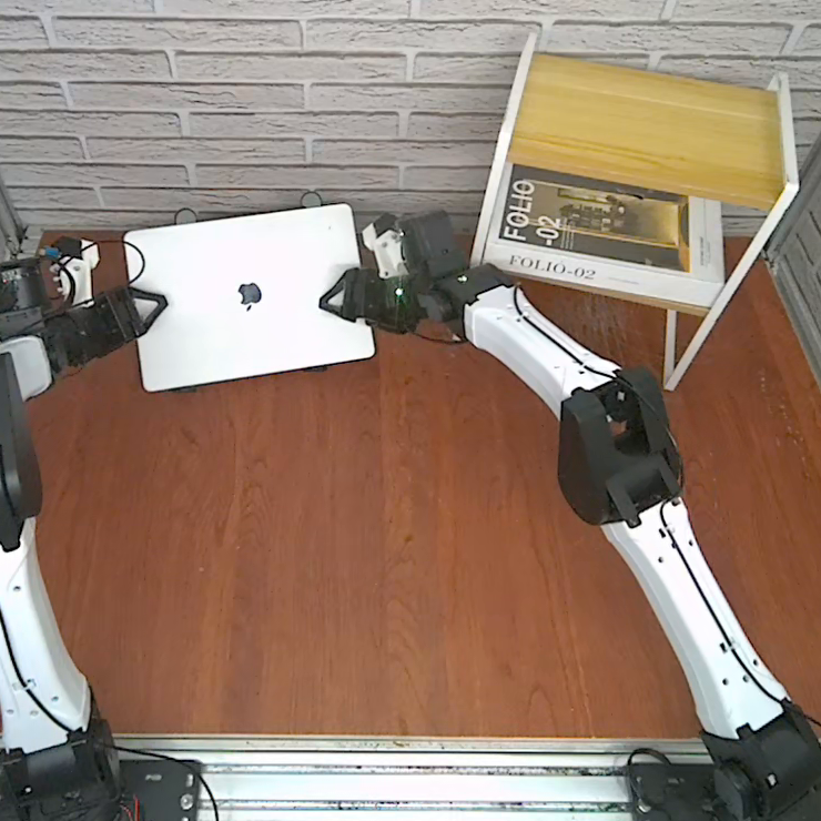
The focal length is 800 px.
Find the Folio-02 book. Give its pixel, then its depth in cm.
(550, 225), 96.6 cm
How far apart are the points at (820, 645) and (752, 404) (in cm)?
30.1
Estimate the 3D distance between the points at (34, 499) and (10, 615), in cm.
8.8
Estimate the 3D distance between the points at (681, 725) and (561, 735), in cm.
12.0
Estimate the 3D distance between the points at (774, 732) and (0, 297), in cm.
82.9
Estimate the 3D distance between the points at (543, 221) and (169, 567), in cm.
59.5
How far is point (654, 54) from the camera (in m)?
1.031
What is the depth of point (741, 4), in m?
0.980
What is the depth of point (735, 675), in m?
0.677
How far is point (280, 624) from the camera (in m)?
0.866
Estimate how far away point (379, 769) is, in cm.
78.7
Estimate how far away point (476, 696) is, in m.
0.821
